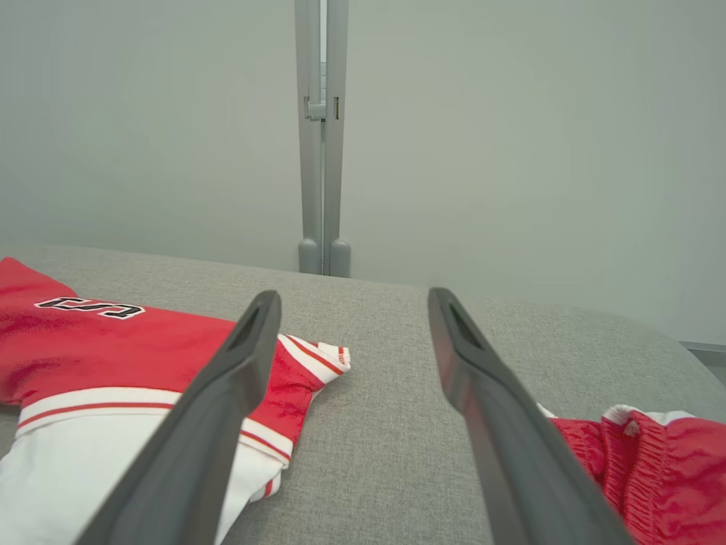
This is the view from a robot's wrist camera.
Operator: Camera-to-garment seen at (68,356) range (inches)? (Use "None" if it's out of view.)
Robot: Its depth is about 8.2in.
